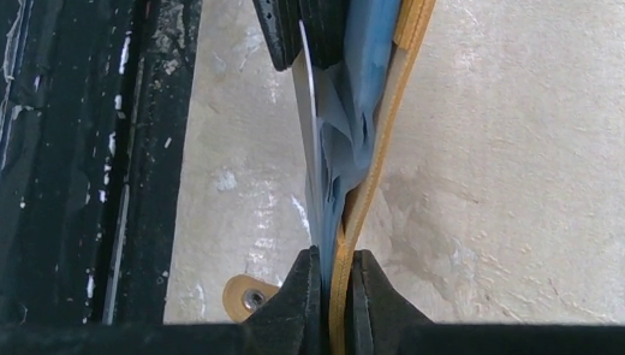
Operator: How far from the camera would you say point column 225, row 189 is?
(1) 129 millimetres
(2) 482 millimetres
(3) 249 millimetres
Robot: (3) 249 millimetres
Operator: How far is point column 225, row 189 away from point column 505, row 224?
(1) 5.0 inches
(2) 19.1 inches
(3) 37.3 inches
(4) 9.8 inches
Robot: (1) 5.0 inches
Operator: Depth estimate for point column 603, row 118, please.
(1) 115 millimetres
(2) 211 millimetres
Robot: (2) 211 millimetres
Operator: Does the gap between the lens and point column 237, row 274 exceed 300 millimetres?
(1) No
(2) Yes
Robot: (1) No
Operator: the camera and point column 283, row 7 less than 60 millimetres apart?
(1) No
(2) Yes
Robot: (1) No
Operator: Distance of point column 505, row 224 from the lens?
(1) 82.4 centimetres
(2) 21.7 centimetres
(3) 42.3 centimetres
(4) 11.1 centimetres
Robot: (2) 21.7 centimetres
